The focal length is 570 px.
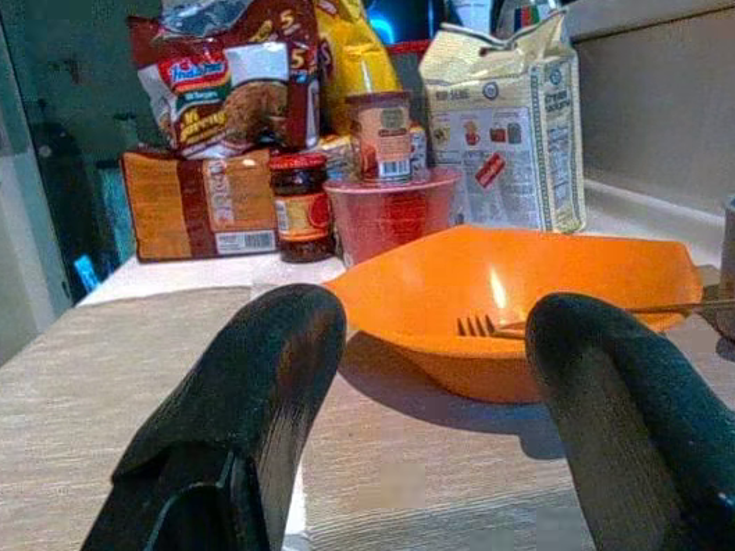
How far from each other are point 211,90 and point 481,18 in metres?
0.381

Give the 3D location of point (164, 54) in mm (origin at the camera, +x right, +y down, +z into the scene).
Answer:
(-207, -226, 576)

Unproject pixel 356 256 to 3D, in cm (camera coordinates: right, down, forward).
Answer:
(-1.0, -1.8, 52.5)

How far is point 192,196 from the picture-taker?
611mm

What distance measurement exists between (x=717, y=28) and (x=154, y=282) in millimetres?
551

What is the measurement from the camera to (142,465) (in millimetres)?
63

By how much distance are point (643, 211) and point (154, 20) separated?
553 mm

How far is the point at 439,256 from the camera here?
1.258 feet

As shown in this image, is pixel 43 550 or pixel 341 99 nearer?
pixel 43 550

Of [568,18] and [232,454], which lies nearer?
[232,454]

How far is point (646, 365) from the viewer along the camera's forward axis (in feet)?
0.228

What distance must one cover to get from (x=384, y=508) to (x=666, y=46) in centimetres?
49.2

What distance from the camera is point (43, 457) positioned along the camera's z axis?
287 millimetres

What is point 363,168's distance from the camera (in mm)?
527

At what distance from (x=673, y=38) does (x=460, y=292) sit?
335mm

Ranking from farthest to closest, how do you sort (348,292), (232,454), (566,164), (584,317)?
(566,164) → (348,292) → (584,317) → (232,454)

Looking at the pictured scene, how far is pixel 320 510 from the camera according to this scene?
0.233 meters

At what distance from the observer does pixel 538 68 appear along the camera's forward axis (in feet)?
1.644

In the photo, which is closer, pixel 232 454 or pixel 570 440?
pixel 232 454

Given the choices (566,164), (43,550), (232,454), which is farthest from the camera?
(566,164)

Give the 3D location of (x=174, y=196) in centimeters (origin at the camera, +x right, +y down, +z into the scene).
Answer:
(-20.7, -8.6, 61.1)

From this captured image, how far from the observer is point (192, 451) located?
2.43 inches

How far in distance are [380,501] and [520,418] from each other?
8.4cm
